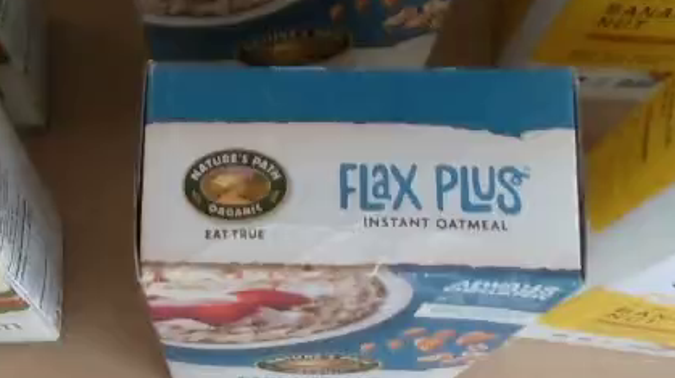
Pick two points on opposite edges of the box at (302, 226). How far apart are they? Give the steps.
Actual span ≈ 12.2 cm
Edge pixels: (141, 224), (579, 232)
Span in the image = √((579 - 141)² + (232 - 224)²) = 438 px
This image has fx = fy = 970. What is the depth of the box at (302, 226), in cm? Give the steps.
Distance = focal length × actual span / span in the image = 970 × 12.2 / 438 = 27.0 cm
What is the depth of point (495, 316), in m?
0.310
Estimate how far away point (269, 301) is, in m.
0.304
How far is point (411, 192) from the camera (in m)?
0.273
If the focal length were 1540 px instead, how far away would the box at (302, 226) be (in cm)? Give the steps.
Distance = focal length × actual span / span in the image = 1540 × 12.2 / 438 = 42.9 cm
